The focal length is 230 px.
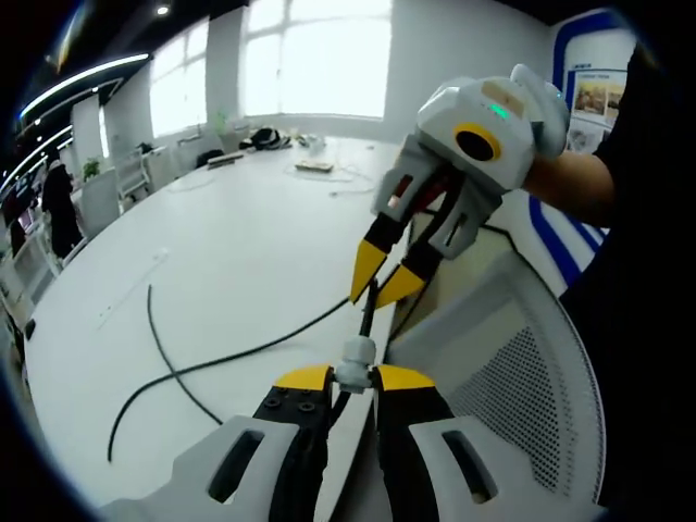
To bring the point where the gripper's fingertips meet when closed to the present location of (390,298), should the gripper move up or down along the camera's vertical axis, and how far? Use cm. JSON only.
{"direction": "up", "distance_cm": 3.4}

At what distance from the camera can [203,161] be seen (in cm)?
111.3

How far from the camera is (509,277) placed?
0.572ft

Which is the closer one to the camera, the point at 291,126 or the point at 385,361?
the point at 385,361

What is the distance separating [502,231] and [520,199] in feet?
1.45

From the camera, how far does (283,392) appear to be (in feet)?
0.26

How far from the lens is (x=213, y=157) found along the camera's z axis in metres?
1.17

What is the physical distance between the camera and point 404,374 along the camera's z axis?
96mm

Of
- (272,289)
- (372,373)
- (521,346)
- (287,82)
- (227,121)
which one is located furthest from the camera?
(227,121)

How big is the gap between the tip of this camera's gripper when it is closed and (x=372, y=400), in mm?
205

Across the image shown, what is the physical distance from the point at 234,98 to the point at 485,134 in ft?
9.42

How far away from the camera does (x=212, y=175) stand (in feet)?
3.00

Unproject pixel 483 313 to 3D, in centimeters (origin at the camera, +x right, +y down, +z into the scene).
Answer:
(13.3, 5.1, 20.2)

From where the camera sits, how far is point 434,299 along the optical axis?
4.686 feet

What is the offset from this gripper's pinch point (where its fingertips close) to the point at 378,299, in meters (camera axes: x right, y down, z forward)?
(0.016, -0.033, 0.045)

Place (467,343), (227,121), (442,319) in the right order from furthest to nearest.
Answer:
(227,121), (442,319), (467,343)

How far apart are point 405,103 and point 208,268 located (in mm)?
2049

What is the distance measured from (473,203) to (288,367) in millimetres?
306

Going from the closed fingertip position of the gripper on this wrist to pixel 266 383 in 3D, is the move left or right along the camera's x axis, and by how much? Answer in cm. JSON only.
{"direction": "left", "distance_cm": 12.3}

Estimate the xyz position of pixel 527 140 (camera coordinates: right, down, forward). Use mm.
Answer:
(84, -58, 74)

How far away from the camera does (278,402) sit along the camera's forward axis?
0.227 ft

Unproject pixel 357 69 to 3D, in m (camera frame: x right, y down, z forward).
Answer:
(0.048, -1.783, 1.555)

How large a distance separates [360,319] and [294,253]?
0.22 meters

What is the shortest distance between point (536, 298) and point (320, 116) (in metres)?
2.35

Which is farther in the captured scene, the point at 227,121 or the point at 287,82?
the point at 227,121

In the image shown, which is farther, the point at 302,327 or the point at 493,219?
the point at 493,219

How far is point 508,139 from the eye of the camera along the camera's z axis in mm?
80
